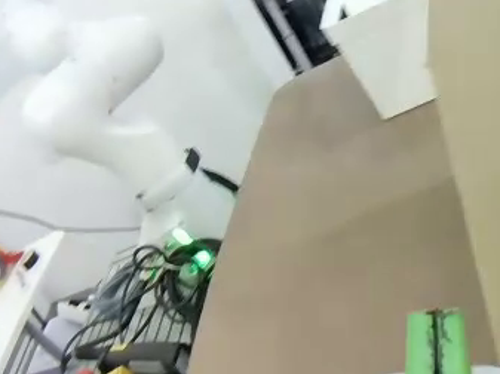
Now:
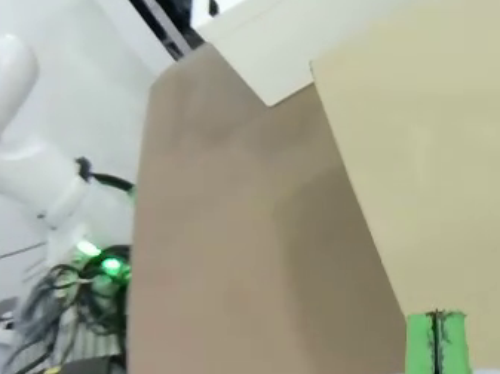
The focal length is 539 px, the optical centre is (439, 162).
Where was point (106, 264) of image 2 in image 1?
[197, 256]
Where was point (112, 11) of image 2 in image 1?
[244, 27]
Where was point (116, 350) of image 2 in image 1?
[187, 339]
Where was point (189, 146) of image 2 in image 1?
[300, 149]
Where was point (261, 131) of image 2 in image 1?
[375, 141]
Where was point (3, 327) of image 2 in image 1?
[83, 306]
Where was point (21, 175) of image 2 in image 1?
[127, 152]
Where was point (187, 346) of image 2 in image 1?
[258, 336]
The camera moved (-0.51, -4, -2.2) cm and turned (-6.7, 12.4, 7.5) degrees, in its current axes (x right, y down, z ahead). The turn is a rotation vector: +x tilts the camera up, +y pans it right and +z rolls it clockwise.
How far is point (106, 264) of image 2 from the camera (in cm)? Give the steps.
Same point in image 1: (197, 256)
Lens distortion: too large to triangulate
Depth ≈ 70.3 cm
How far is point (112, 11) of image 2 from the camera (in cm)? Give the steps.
Same point in image 1: (244, 27)
Lens distortion: too large to triangulate
Depth ≈ 156.0 cm
